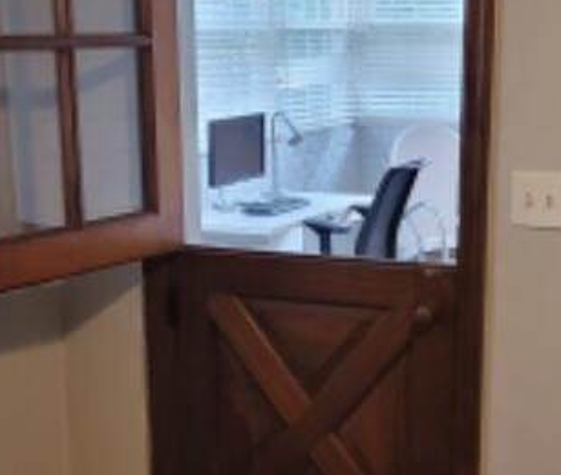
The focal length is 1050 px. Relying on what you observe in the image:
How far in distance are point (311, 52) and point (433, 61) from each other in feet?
3.03

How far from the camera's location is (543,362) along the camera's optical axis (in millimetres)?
2286

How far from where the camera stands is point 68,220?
2.19 meters

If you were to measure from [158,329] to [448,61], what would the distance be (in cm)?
397

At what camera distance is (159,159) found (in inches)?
93.4

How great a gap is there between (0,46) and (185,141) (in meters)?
0.81

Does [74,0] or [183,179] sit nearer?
[74,0]

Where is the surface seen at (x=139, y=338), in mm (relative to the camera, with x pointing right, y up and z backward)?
(-358, -258, -2649)

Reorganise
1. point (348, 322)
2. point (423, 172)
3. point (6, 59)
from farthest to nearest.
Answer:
point (423, 172) > point (348, 322) > point (6, 59)

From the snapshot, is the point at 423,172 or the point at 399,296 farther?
the point at 423,172

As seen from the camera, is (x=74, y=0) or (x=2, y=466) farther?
(x=2, y=466)

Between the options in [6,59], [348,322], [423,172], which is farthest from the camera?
[423,172]

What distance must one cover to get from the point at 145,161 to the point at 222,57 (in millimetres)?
2391

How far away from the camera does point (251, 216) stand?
166 inches

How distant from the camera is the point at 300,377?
253 cm

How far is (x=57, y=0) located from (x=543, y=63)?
3.29ft

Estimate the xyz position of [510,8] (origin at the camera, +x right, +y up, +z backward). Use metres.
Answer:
(0.47, 0.47, -2.18)

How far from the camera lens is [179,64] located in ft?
8.23

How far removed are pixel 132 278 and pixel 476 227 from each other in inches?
34.6

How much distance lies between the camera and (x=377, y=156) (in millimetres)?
6337

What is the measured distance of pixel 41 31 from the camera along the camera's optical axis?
2105 mm

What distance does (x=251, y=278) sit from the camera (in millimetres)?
2518

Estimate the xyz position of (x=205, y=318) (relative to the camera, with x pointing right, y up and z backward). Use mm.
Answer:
(-186, -202, -2588)
